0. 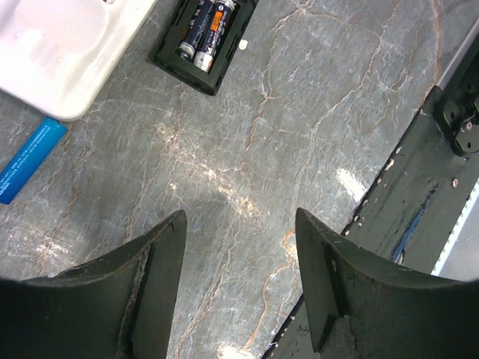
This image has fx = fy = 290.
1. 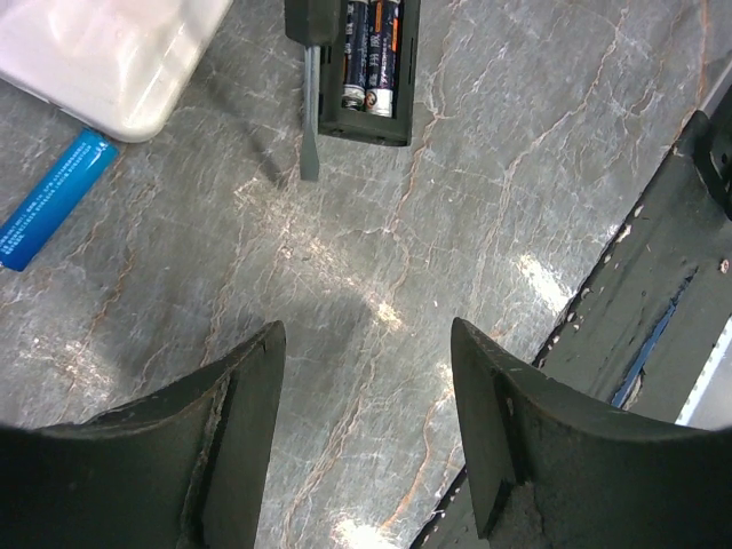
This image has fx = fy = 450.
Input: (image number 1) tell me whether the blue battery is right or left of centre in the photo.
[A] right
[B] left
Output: B
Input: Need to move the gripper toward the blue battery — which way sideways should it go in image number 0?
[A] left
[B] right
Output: A
